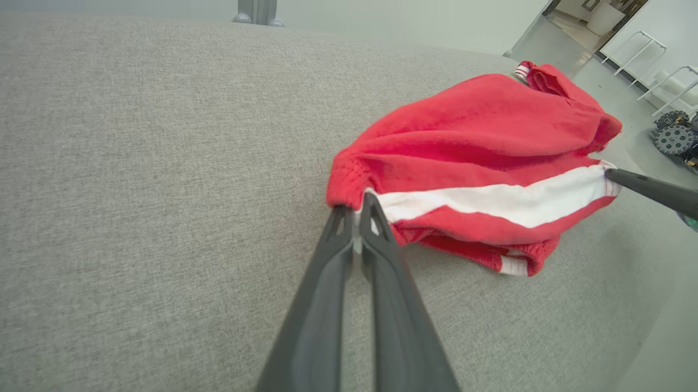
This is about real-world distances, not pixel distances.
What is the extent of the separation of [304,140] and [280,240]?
85 millimetres

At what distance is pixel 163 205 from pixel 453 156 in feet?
0.582

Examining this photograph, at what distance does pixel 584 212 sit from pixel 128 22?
0.452m

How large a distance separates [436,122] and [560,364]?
19.6 centimetres

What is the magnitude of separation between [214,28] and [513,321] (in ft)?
1.241

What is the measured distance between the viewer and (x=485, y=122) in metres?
0.211

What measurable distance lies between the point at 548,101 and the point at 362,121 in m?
0.186

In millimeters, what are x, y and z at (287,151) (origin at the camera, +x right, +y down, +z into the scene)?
(-45, -26, 197)

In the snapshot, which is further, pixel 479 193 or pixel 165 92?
pixel 165 92

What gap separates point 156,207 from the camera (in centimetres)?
14.6

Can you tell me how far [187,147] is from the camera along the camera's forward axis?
0.173 metres

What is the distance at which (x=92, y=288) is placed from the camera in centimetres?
11.7

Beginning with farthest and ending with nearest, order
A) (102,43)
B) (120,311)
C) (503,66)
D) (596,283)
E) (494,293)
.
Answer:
(503,66), (596,283), (102,43), (494,293), (120,311)

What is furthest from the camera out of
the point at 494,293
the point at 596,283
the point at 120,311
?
the point at 596,283

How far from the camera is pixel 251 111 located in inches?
8.22

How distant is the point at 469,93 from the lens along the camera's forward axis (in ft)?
0.681

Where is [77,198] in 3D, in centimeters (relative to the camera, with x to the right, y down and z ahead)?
(-14.5, 0.7, 13.6)

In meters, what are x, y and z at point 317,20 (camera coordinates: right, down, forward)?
(-0.074, -0.401, 0.637)

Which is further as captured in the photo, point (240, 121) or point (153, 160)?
point (240, 121)

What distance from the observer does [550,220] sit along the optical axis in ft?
0.649

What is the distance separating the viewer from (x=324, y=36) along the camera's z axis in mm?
341

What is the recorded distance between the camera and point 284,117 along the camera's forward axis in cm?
21.6
